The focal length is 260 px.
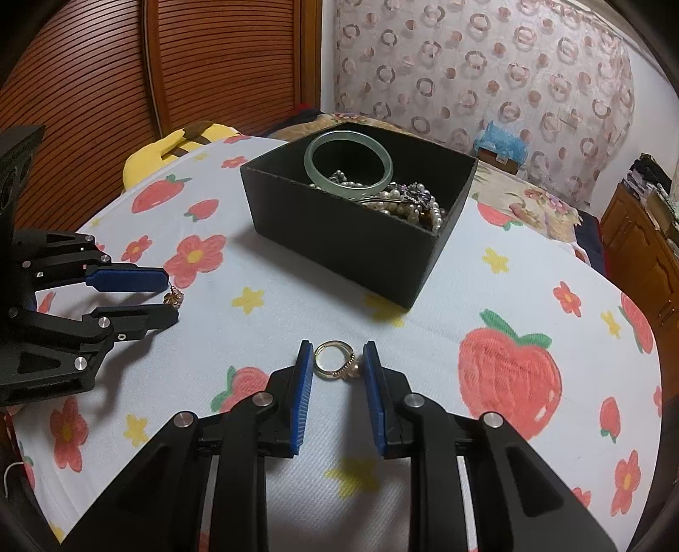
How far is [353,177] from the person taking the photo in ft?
0.793

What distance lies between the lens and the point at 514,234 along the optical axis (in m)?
0.202

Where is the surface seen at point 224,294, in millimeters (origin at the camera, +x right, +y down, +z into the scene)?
(-72, 5, 155)

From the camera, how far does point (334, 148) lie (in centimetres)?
21.7

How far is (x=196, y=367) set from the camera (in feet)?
0.403

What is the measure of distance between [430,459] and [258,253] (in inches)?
6.41

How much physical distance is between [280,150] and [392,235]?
4.41 inches

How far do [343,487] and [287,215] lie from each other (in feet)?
0.491

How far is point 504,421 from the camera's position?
0.061 metres

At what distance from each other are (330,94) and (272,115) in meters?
1.230

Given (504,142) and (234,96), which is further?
(504,142)

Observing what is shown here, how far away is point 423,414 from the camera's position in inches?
2.78

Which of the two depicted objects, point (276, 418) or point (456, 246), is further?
point (456, 246)

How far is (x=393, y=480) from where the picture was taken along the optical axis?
0.298 feet

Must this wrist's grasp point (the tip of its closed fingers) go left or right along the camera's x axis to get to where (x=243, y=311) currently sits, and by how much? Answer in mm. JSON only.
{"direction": "left", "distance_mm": 57}

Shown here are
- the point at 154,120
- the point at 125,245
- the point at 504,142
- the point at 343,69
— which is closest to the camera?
the point at 125,245

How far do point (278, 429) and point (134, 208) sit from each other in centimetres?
30.9

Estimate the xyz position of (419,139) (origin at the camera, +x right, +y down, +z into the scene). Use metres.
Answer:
(0.068, -0.124, 0.188)

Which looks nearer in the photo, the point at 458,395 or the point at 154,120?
the point at 458,395

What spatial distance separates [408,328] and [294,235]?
0.091m

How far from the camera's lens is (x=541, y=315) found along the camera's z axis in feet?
0.478

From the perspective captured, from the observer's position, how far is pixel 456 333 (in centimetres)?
13.9

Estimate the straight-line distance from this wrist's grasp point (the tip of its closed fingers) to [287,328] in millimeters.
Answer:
34

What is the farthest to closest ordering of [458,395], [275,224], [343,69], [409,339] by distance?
[343,69]
[275,224]
[409,339]
[458,395]

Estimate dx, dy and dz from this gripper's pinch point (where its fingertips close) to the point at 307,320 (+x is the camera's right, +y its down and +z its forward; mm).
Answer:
(-18, -17, 15)

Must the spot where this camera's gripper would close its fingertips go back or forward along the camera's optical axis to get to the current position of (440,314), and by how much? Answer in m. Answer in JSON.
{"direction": "forward", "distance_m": 0.018}

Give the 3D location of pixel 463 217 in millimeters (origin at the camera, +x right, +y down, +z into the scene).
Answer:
(114, -63, 213)
